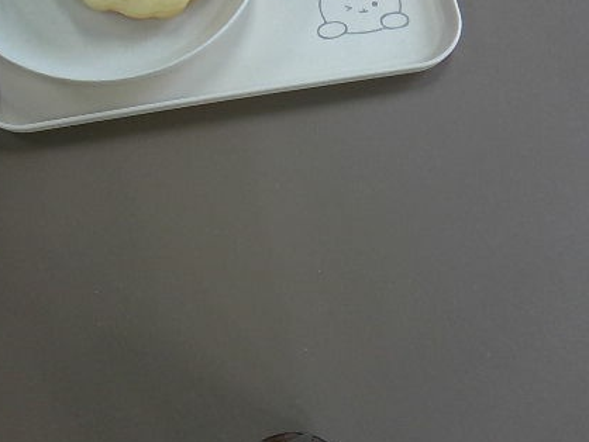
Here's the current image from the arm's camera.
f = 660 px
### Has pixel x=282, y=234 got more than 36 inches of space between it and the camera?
No.

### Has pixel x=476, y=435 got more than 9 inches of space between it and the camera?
Yes.

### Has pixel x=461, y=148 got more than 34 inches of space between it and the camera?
No.

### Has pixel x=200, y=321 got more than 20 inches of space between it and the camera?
No.

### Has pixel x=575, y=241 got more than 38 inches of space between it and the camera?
No.

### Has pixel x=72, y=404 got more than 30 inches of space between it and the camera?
No.

